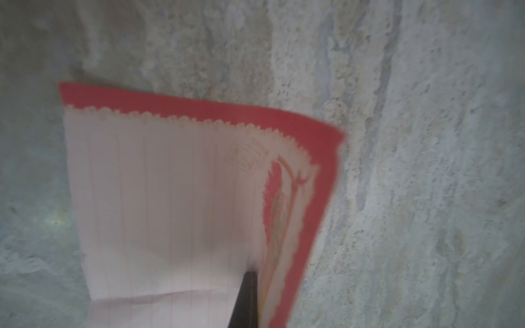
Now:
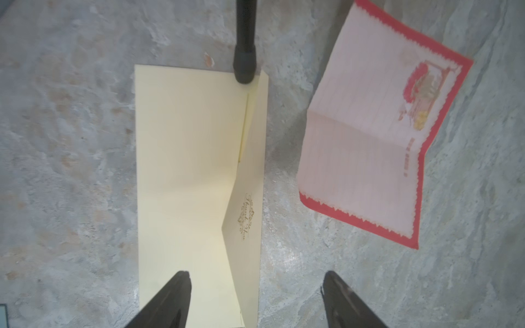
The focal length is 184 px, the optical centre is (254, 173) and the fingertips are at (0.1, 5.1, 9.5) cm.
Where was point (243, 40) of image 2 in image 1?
out of view
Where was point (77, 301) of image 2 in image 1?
out of view
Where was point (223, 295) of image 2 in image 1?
out of view
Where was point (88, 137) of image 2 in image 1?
out of view
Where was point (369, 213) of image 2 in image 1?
out of view
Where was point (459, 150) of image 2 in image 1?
[382, 212]
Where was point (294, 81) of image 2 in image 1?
[1, 272]
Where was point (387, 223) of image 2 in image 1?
out of view
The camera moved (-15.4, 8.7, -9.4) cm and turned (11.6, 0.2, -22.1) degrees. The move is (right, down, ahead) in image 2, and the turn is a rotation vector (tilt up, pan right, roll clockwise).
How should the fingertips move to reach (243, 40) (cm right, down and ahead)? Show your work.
In image 1: out of view, so can't triangulate
Depth by eye: about 12.5 cm
Right of the camera: about -0.7 cm
Down from the camera: about -8.5 cm
From the fingertips = (right, down, depth) - fingertips = (-0.7, -8.5, 12.5) - (0.1, 5.1, 9.5) = (-0.8, -13.6, 3.0) cm
Between the fingers? no
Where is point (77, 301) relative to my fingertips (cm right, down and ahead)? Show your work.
In image 1: out of view, so can't triangulate
Depth by eye: about 16.6 cm
Right of the camera: about -16.1 cm
Down from the camera: about 10.8 cm
From the fingertips = (right, down, depth) - fingertips = (-16.1, 10.8, 16.6) - (0.1, 5.1, 9.5) = (-16.2, 5.7, 7.1) cm
Between the fingers? no
